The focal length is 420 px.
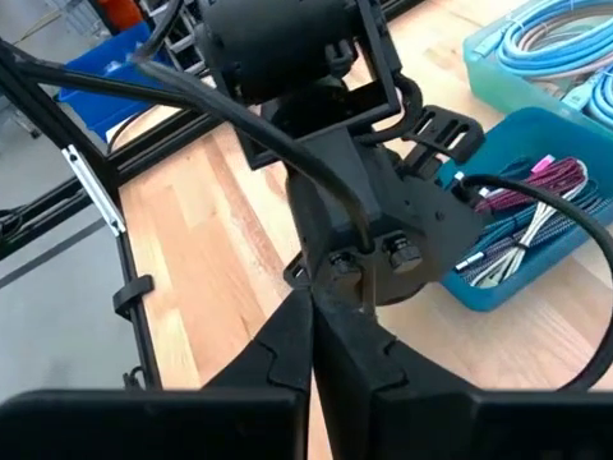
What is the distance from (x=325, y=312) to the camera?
0.289ft

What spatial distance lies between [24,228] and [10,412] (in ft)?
2.599

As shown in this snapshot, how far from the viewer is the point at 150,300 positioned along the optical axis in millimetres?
524

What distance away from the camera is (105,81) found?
57.8 centimetres

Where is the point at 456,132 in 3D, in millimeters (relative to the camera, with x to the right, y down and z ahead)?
(107, -70, 310)

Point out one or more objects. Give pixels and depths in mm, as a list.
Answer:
- bin (488, 297): 373 mm

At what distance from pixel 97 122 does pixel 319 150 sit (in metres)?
2.228

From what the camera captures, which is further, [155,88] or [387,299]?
[155,88]

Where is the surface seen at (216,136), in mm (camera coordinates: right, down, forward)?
(-151, -157, 681)

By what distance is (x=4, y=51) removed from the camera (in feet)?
1.598

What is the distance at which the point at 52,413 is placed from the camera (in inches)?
1.31

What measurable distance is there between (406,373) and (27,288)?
232.2cm

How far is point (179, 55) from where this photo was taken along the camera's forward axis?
220.7 cm

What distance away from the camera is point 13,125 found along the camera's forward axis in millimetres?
2944

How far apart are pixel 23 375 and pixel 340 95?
1957mm

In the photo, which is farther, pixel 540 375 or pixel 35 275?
pixel 35 275

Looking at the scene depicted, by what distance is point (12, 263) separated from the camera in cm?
205.4

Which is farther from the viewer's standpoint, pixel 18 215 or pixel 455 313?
pixel 18 215
